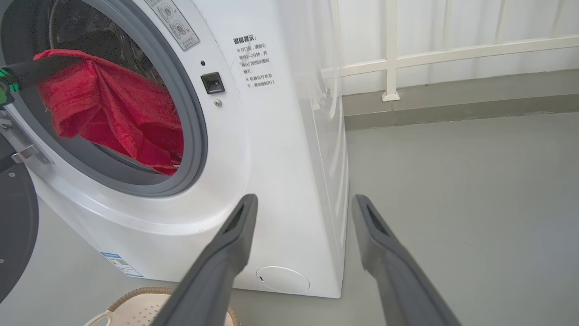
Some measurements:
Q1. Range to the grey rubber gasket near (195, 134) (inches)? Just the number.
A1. 12.2

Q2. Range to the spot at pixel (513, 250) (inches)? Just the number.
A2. 17.8

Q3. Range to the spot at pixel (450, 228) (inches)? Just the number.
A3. 21.0

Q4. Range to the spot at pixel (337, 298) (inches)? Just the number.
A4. 18.5

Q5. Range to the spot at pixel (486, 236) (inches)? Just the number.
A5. 19.4

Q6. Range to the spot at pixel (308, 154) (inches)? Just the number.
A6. 10.7

